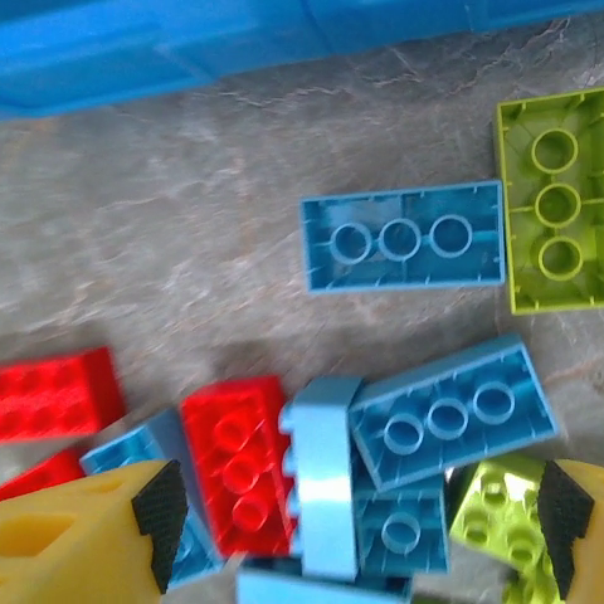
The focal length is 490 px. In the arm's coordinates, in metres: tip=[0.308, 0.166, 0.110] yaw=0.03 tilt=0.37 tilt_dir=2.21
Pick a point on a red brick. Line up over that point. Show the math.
Red brick: at (238, 466)
Spot straight below the gripper: (412, 363)
Gap right in the image ≈ -0.064 m
Gap up in the image ≈ -0.042 m
Image right, in the arm's axes = (cos(yaw), sin(yaw)) = (cos(0.03), sin(0.03)) = (1.000, 0.030)
Image up, in the arm's axes = (-sin(yaw), cos(yaw)) = (-0.030, 1.000)
Move = gap right × image right + gap up × image up = -0.064 × (1.000, 0.030) + (-0.042) × (-0.030, 1.000) = (-0.063, -0.044) m
New position = tip + move = (0.308, 0.166) + (-0.063, -0.044) = (0.245, 0.122) m
Length of the move = √((-0.063)² + (-0.044)²) = 0.077 m
Already lined up (within 0.02 m)? 0.077 ≥ 0.02, so no
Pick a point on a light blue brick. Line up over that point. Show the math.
Light blue brick: at (326, 478)
Spot straight below the gripper: (412, 363)
Gap right in the image ≈ -0.026 m
Gap up in the image ≈ -0.036 m
Image right, in the arm's axes = (cos(yaw), sin(yaw)) = (cos(0.03), sin(0.03)) = (1.000, 0.030)
Image up, in the arm's axes = (-sin(yaw), cos(yaw)) = (-0.030, 1.000)
Move = gap right × image right + gap up × image up = -0.026 × (1.000, 0.030) + (-0.036) × (-0.030, 1.000) = (-0.025, -0.037) m
New position = tip + move = (0.308, 0.166) + (-0.025, -0.037) = (0.283, 0.129) m
Length of the move = √((-0.025)² + (-0.037)²) = 0.045 m
Already lined up (within 0.02 m)? 0.045 ≥ 0.02, so no
